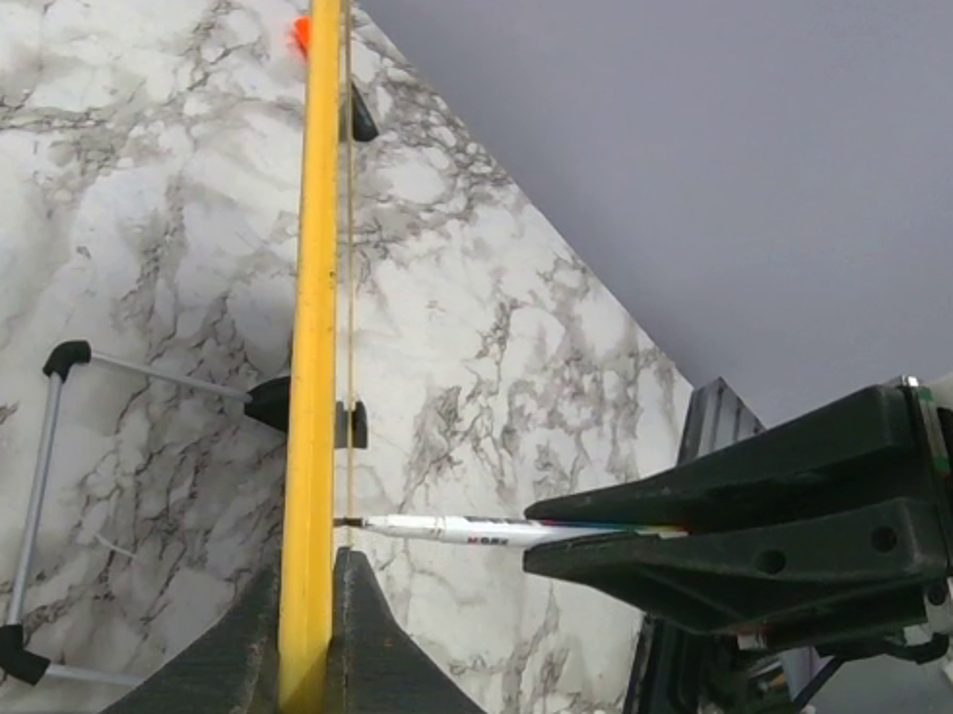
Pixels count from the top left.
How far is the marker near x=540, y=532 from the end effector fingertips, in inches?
6.6

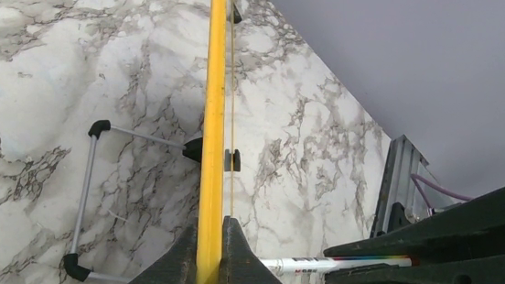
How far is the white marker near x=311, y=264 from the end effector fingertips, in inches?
5.1

